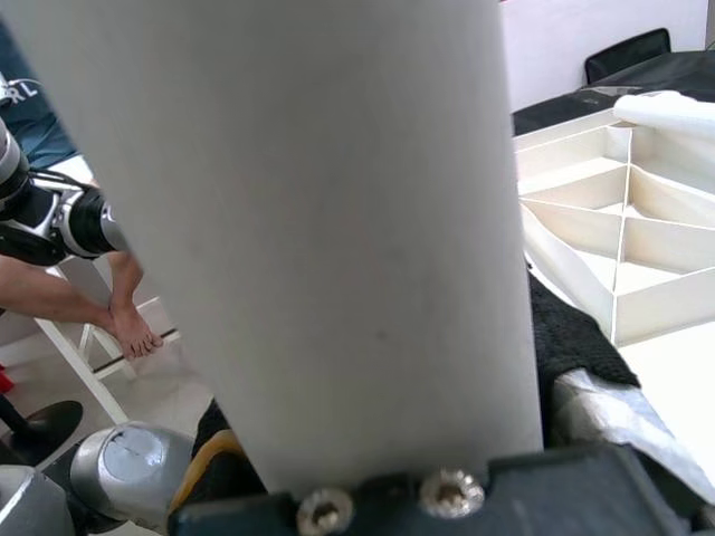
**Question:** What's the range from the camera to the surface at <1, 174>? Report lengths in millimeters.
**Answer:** 349 mm

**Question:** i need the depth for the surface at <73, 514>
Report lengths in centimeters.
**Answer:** 32.8 cm

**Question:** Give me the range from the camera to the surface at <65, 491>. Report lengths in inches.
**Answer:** 13.8 in

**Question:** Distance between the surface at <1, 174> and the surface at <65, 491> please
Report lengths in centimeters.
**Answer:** 25.1 cm

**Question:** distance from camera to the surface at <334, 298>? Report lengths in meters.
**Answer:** 0.052 m

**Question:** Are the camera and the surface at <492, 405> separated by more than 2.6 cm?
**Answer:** yes

